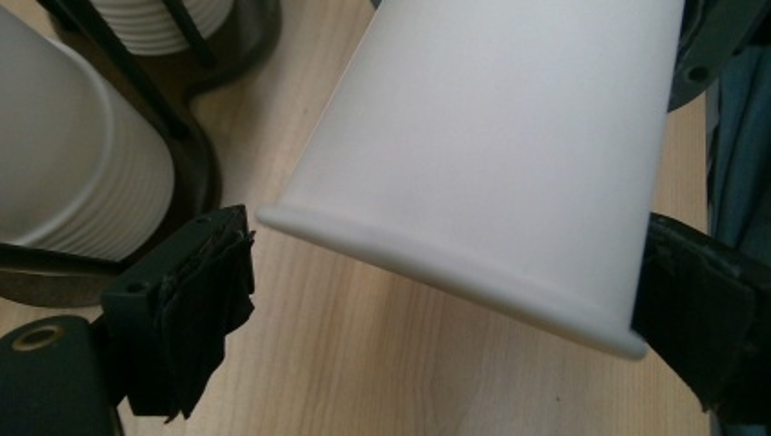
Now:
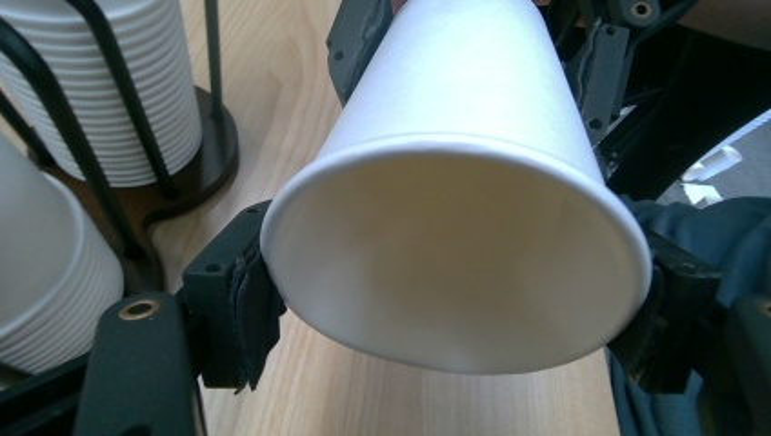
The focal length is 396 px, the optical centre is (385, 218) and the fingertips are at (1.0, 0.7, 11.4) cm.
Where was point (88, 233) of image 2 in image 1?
[119, 115]
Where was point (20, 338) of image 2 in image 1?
[73, 231]
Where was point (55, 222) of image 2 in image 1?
[78, 105]
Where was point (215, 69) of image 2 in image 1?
out of view
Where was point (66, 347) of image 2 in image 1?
[127, 234]
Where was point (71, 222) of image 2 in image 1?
[97, 104]
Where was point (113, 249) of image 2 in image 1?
[155, 128]
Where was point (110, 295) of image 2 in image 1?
[159, 182]
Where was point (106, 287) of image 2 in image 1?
[153, 174]
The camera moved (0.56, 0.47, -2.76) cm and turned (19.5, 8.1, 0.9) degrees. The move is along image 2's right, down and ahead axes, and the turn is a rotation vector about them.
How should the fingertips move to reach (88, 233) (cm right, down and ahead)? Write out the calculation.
Same point in image 1: (119, 115)
Lens distortion: small
Corrected for the turn = (119, 115) rotated by (-19.5, -8.1, -0.9) degrees = (38, 254)
Shift in x = 38 - 88 = -50 px
Pixels from centre = 38 - 385 = -347 px
Depth = (focal length · move right - pixels from centre · move ahead) / shift = (396 · 0.56 - (-347) · (-2.76)) / (-50) = (221.76 - 957.72) / (-50) = -735.96 / (-50) = 14.7 cm
Right of the camera ≈ -11.2 cm
Down from the camera ≈ 0.6 cm
From the fingertips = (right, down, depth) - fingertips = (-11.2, 0.6, 14.7) - (1.0, 0.7, 11.4) = (-12.2, -0.1, 3.3) cm
If I closed now, would that point be between the fingertips? no
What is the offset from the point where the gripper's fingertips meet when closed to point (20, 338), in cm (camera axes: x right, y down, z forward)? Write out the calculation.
Same point in image 1: (73, 231)
Lens distortion: small
Corrected for the turn = (73, 231) rotated by (-19.5, -8.1, -0.9) degrees = (-61, 393)
Shift in x = -61 - 20 = -81 px
Pixels from centre = -61 - 385 = -446 px
Depth = (focal length · move right - pixels from centre · move ahead) / shift = (396 · 0.56 - (-446) · (-2.76)) / (-81) = (221.76 - 1230.96) / (-81) = -1009.2 / (-81) = 12.5 cm
Right of the camera = (x - centre x) · depth / focal length = (20 - 385) · 12.5 / 396 = -11.5 cm
Down from the camera = (y - centre y) · depth / focal length = (338 - 218) · 12.5 / 396 = 3.8 cm
From the fingertips = (right, down, depth) - fingertips = (-11.5, 3.8, 12.5) - (1.0, 0.7, 11.4) = (-12.5, 3.1, 1.1) cm
If I closed now, would that point be between the fingertips? no
